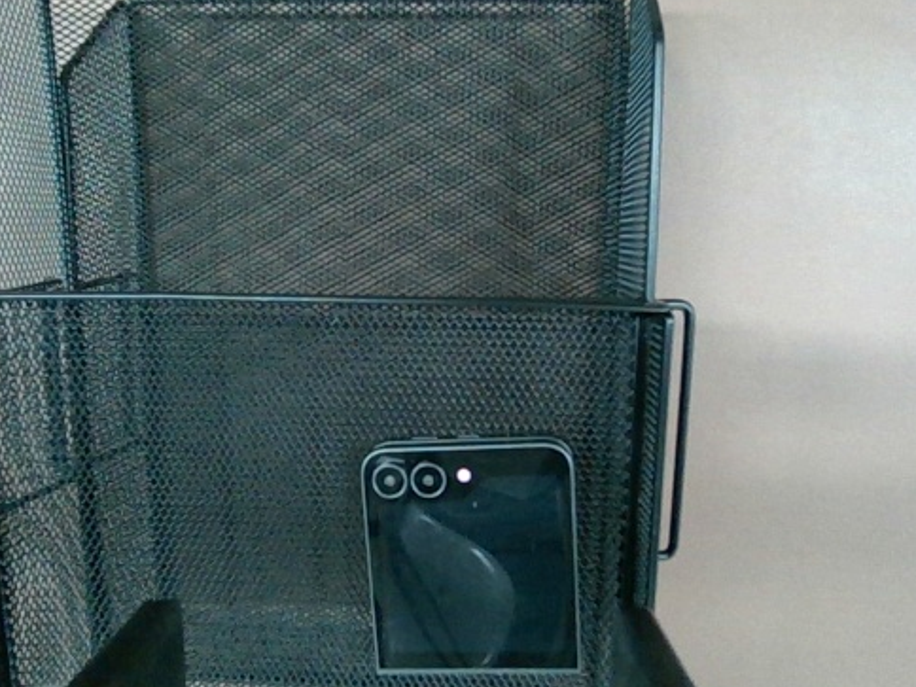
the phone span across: 0.070m
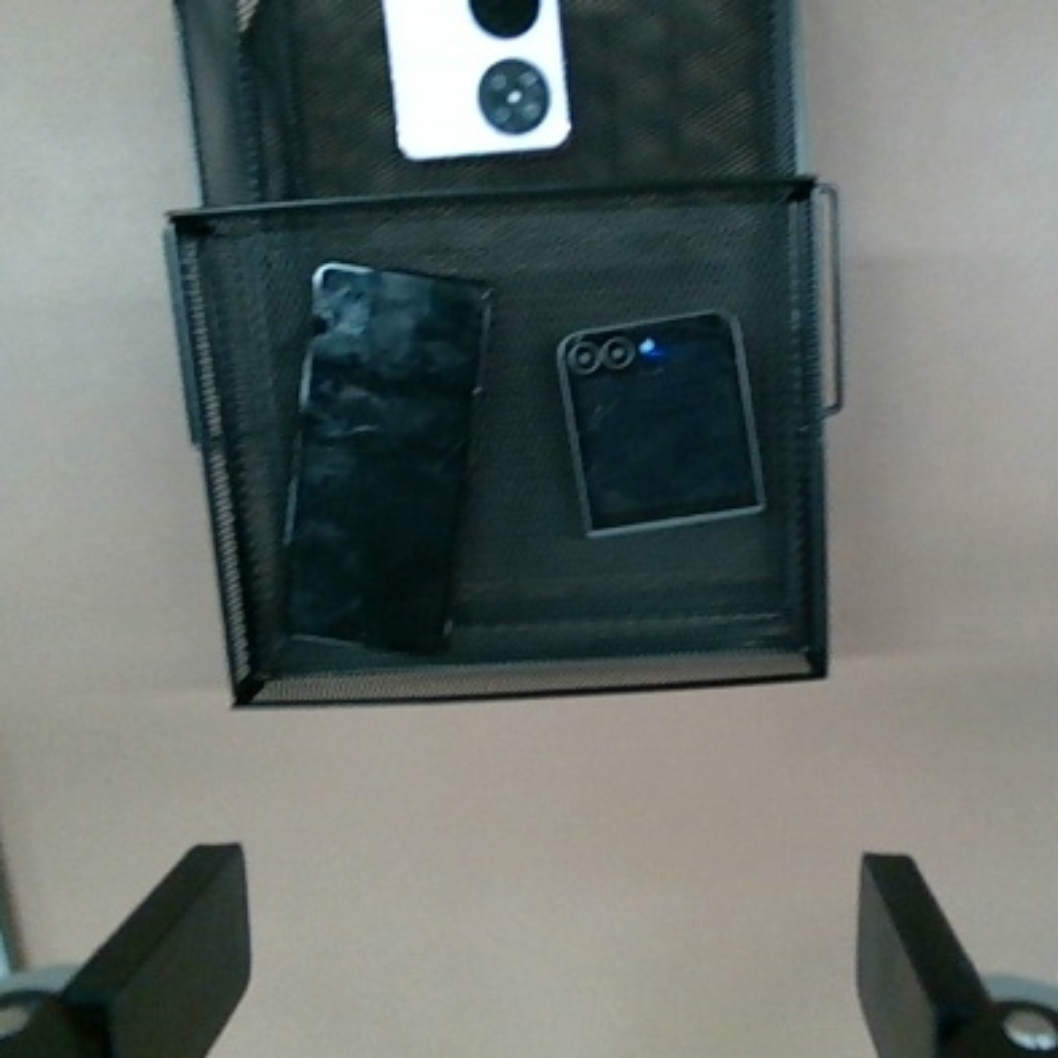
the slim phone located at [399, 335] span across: 0.071m
